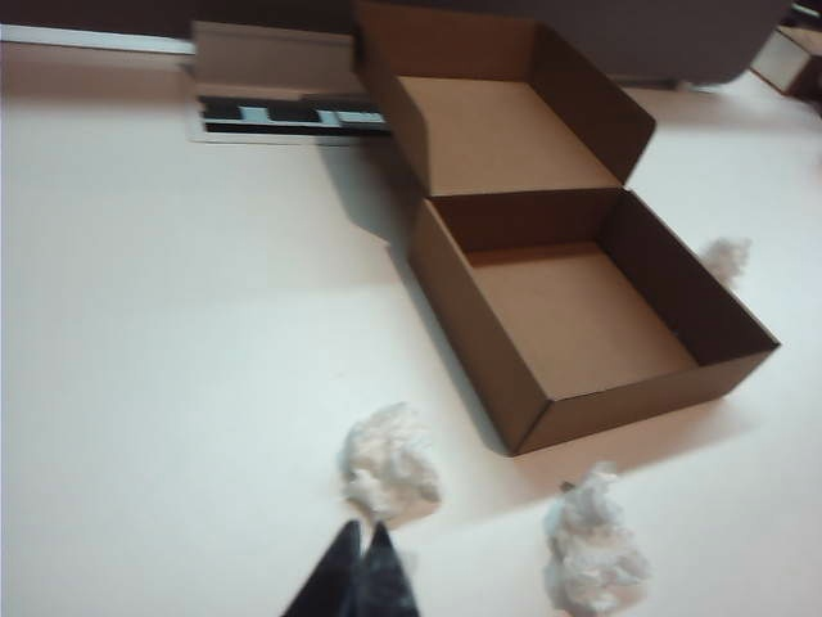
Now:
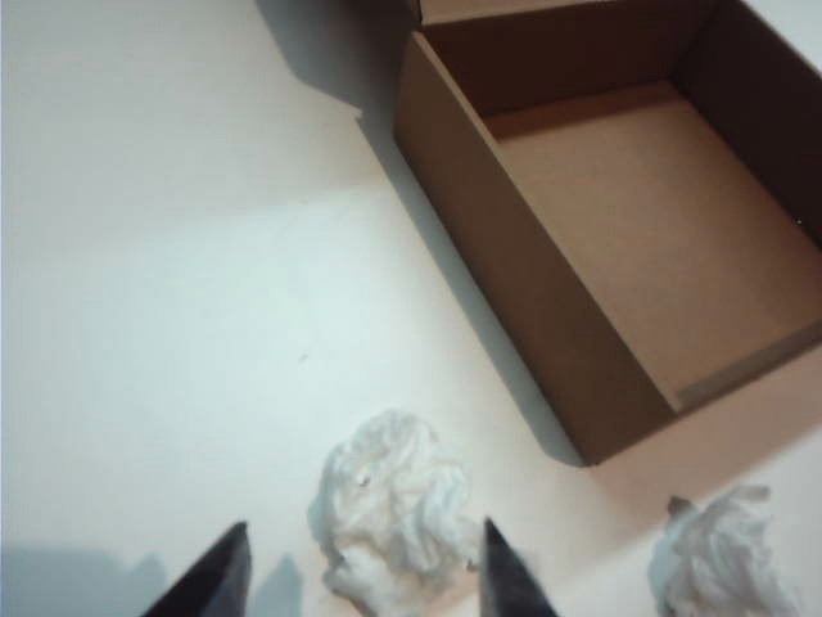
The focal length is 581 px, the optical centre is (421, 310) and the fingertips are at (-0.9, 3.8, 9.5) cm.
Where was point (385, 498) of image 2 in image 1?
[383, 442]
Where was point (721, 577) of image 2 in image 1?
[579, 509]
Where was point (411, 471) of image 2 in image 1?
[400, 429]
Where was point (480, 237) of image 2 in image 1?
[454, 316]
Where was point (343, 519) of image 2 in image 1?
[356, 450]
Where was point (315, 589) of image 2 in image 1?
[335, 496]
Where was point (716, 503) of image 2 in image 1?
[585, 476]
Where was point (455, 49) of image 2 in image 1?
[449, 211]
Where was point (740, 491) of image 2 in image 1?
[599, 467]
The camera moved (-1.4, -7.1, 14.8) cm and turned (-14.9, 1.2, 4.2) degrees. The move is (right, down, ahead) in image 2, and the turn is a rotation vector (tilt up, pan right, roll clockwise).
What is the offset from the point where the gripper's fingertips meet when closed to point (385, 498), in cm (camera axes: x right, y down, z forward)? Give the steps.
Match in image 1: (383, 442)
Lens distortion: small
Without the rotation = (383, 442) rotated by (14.9, -1.2, -4.2) degrees = (376, 292)
Shift in y = 292 − 498 = -206 px
Pixels from centre = 292 − 310 = -18 px
Depth = (focal length × move down − pixels from centre × move ahead) / shift = (581 × (-7.1) − (-18) × 14.8) / (-206) = (-4125.1 − (-266.4)) / (-206) = -3858.7 / (-206) = 18.7 cm
Right of the camera = (x − centre x) × depth / focal length = (385 − 421) × 18.7 / 581 = -1.2 cm
Down from the camera = (y − centre y) × depth / focal length = (498 − 310) × 18.7 / 581 = 6.1 cm
From the fingertips = (right, down, depth) − fingertips = (-1.2, 6.1, 18.7) − (-0.9, 3.8, 9.5) = (-0.3, 2.3, 9.2) cm
Would closing now pinch that exact spot? no
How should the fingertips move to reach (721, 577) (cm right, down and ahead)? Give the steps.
Match in image 1: (579, 509)
Lens distortion: small
Without the rotation = (579, 509) rotated by (14.9, -1.2, -4.2) degrees = (567, 339)
Shift in y = 339 − 577 = -238 px
Pixels from centre = 339 − 310 = 29 px
Depth = (focal length × move down − pixels from centre × move ahead) / shift = (581 × (-7.1) − 29 × 14.8) / (-238) = (-4125.1 − 429.2) / (-238) = -4554.3 / (-238) = 19.1 cm
Right of the camera = (x − centre x) × depth / focal length = (721 − 421) × 19.1 / 581 = 9.9 cm
Down from the camera = (y − centre y) × depth / focal length = (577 − 310) × 19.1 / 581 = 8.8 cm
From the fingertips = (right, down, depth) − fingertips = (9.9, 8.8, 19.1) − (-0.9, 3.8, 9.5) = (10.8, 5.0, 9.6) cm
Would closing now pinch that exact spot? no
